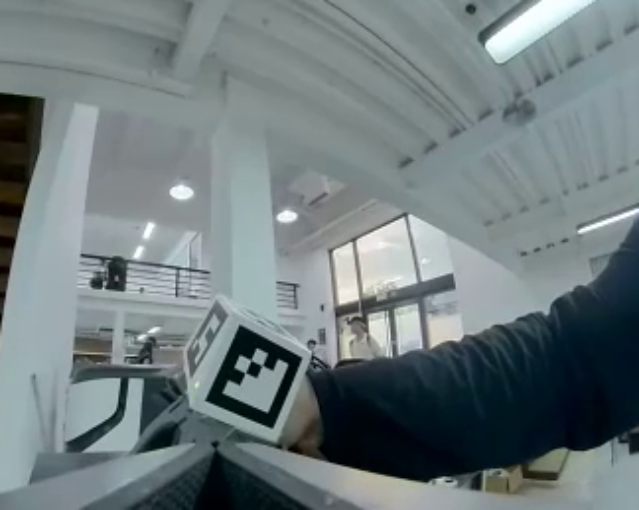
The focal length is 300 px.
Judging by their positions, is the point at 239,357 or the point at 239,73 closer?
the point at 239,357

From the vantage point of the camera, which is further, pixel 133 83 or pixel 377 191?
pixel 377 191

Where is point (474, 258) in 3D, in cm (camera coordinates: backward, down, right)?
(-561.2, 2.4, 283.1)

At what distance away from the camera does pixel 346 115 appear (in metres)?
2.07

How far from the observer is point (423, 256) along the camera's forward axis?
667.3 cm

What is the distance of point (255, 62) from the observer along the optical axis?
5.119 feet

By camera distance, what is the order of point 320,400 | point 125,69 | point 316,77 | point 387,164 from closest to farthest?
point 320,400 < point 125,69 < point 316,77 < point 387,164

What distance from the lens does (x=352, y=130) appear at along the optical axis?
87.63 inches

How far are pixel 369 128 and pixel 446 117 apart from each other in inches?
22.12

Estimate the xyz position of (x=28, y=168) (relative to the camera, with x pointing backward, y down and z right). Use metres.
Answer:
(-1.258, -0.637, -1.730)

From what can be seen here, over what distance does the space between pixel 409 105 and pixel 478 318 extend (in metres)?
4.50

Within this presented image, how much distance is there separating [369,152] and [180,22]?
5.198 feet

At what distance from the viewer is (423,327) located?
20.750 ft

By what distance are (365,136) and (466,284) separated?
4.31 m

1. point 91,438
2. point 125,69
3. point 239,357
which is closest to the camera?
point 239,357

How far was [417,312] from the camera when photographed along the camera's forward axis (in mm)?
6541

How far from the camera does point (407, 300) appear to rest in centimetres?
673.8

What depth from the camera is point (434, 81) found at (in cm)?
186.9

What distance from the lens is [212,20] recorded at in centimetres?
110.3

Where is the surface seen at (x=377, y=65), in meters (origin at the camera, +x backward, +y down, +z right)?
(-1.728, -1.106, 0.399)

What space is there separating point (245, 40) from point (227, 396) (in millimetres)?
1796

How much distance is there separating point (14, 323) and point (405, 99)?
249.1cm

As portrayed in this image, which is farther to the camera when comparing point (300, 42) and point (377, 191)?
point (377, 191)
